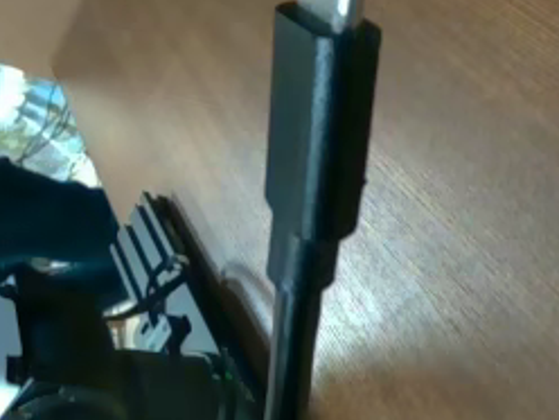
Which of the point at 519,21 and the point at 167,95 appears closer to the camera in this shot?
the point at 519,21

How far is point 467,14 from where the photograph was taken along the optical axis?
39.7 cm

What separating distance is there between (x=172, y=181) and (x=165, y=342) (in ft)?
0.489

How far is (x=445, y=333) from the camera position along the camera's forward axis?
1.186 feet

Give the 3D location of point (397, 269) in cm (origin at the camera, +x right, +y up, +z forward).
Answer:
(6.4, -3.2, 39.4)

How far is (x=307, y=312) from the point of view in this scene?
83mm

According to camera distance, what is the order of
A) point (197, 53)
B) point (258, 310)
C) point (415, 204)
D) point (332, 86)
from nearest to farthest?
point (332, 86) < point (415, 204) < point (258, 310) < point (197, 53)

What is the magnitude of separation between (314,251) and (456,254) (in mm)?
301

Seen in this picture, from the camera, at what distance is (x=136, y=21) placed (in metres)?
0.721

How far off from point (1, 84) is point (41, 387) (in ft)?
9.321

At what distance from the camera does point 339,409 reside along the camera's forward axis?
0.404 meters

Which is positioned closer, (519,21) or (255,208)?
(519,21)

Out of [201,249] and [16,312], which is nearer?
[16,312]

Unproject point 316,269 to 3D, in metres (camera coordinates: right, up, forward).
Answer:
(0.004, -0.007, 0.081)

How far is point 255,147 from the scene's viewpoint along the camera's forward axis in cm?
51.8

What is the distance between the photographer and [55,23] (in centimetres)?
86.7

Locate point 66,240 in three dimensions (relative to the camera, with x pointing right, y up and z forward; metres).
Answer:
(-0.357, -0.051, 1.232)

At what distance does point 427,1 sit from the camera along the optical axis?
1.388ft

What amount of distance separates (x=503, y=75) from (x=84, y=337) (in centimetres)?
25.4

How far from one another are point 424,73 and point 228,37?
215 millimetres

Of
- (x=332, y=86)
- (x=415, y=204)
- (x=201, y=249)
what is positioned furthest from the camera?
(x=201, y=249)

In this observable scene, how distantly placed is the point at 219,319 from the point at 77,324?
12.8 centimetres

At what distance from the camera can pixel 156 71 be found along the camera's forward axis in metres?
0.662
